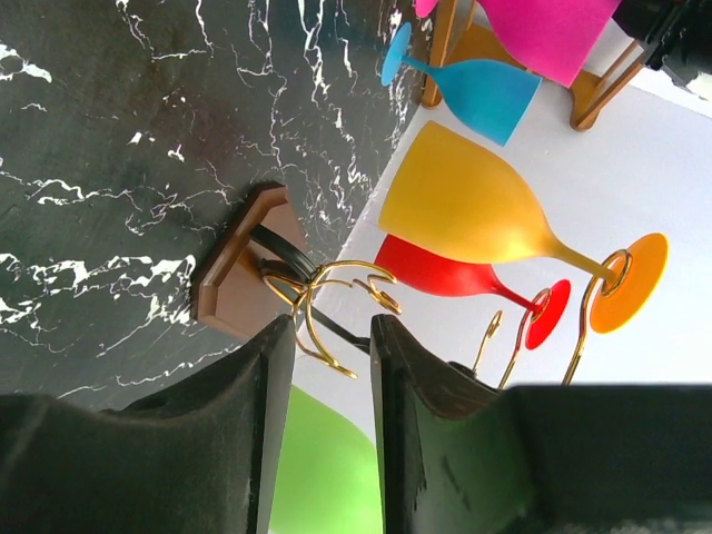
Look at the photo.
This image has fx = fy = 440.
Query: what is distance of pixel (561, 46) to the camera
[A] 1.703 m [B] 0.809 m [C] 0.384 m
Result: C
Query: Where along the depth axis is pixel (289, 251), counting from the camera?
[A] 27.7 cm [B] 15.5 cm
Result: A
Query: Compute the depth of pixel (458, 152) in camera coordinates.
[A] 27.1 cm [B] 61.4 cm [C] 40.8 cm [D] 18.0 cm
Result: A
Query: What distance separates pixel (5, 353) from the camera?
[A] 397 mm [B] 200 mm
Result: B
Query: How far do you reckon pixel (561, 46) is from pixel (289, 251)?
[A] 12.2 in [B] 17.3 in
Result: A
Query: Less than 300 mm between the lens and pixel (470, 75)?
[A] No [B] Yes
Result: A
